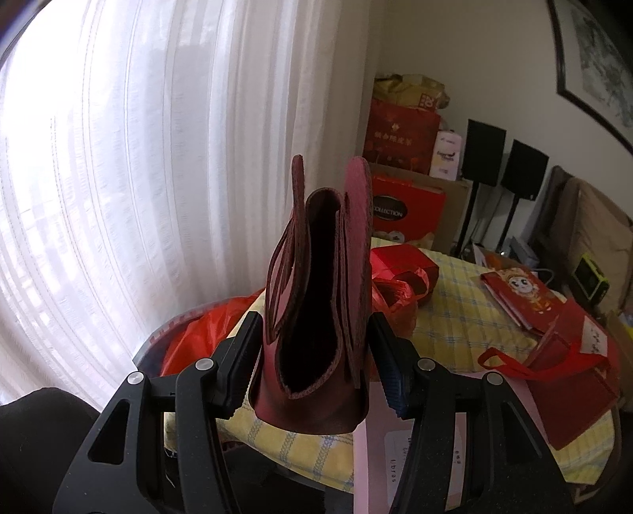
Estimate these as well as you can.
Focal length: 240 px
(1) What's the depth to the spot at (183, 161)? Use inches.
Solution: ~12.4 inches.
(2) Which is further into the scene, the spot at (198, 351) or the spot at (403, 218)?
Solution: The spot at (403, 218).
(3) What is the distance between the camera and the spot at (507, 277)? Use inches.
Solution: ~13.0 inches.
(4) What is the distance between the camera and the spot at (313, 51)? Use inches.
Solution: ~11.5 inches.
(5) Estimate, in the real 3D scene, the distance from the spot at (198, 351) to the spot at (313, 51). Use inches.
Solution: ~20.8 inches.
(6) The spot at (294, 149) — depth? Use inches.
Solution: ~15.6 inches.
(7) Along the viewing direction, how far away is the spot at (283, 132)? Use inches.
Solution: ~14.6 inches.
